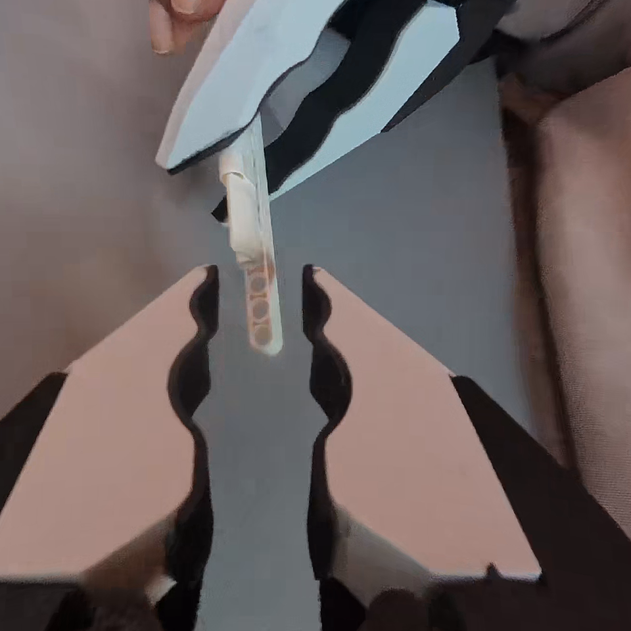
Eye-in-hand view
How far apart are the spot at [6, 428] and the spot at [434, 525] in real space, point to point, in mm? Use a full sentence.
The direct distance between the spot at [6, 428] and the spot at [434, 525] works out to 65 millimeters.
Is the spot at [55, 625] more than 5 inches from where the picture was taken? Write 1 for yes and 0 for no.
0
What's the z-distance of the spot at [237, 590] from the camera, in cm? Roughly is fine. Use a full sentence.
The spot at [237, 590] appears at a camera distance of 15 centimeters.
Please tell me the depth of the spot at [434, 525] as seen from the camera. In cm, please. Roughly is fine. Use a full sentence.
Measured from the camera, the spot at [434, 525] is 7 centimeters away.
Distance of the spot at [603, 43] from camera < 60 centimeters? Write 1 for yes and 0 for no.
1
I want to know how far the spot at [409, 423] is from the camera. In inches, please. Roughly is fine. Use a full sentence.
Seen from the camera, the spot at [409, 423] lies at a depth of 3 inches.
